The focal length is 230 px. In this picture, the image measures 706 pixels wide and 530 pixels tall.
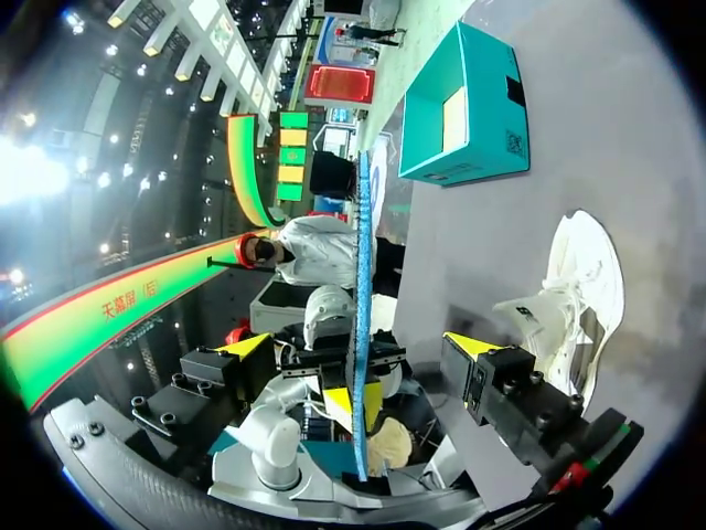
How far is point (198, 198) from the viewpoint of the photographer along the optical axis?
536.6 centimetres

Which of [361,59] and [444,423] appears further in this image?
[361,59]

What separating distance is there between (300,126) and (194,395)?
803.9 centimetres

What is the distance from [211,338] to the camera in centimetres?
600.9

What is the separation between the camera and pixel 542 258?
0.923ft

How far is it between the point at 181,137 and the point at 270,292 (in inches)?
192.79

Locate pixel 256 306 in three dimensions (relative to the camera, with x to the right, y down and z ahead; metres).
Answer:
(-2.450, 1.259, 5.179)

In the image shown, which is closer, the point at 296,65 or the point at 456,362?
the point at 456,362

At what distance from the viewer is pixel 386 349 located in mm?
237

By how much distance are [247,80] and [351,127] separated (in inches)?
157.48

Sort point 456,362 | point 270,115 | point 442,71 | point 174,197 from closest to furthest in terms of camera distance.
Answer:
point 456,362 → point 442,71 → point 174,197 → point 270,115

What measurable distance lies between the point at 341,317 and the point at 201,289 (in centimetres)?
767.8

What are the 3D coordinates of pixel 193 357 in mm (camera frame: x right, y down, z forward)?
(-61, 38, 64)

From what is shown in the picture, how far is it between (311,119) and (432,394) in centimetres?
806.4

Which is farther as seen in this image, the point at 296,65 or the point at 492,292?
the point at 296,65

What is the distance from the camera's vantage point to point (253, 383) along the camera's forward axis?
0.082 m

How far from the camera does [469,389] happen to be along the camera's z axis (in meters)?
0.074

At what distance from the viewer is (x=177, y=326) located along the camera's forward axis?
4.703 m

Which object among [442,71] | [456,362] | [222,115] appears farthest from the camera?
[222,115]

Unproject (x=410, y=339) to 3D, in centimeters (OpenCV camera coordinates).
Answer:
(19.0, 30.8, 79.1)

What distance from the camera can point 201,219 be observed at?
5712 mm

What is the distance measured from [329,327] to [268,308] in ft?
18.041

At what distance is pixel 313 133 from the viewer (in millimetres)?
6863
